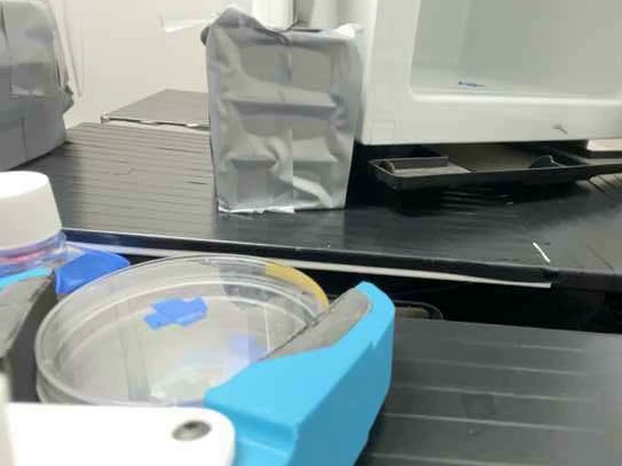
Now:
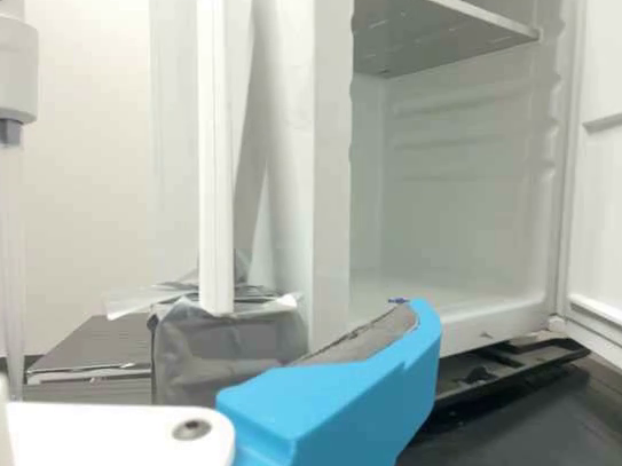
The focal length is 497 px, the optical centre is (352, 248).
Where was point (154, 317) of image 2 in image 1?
[206, 28]
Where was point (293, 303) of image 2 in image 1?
[351, 34]
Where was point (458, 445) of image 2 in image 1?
[504, 217]
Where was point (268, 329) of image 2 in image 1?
[323, 58]
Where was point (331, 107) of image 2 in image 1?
out of view
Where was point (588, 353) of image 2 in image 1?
out of view
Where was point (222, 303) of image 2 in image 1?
[276, 16]
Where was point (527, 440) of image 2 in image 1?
[578, 222]
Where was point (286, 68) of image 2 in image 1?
out of view
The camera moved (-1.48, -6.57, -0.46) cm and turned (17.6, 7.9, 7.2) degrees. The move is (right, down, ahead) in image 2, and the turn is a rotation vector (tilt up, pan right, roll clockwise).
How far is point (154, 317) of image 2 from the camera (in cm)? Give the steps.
Match in image 1: (206, 28)
Lens distortion: small
Without the rotation = (206, 28) rotated by (-17.6, -7.9, -7.2) degrees = (126, 210)
Disparity in y = 210 - 317 = -107 px
Pixels from centre = 210 - 248 = -38 px
Depth = (focal length * move down - pixels from centre * move ahead) / disparity = (497 * (-6.57) - (-38) * (-0.46)) / (-107) = (-3265.29 - 17.48) / (-107) = -3282.77 / (-107) = 30.7 cm
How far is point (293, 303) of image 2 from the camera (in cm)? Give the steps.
Match in image 1: (351, 34)
Lens distortion: small
Without the rotation = (351, 34) rotated by (-17.6, -7.9, -7.2) degrees = (268, 203)
Disparity in y = 203 - 303 = -100 px
Pixels from centre = 203 - 248 = -45 px
Depth = (focal length * move down - pixels from centre * move ahead) / disparity = (497 * (-6.57) - (-45) * (-0.46)) / (-100) = (-3265.29 - 20.7) / (-100) = -3285.99 / (-100) = 32.9 cm
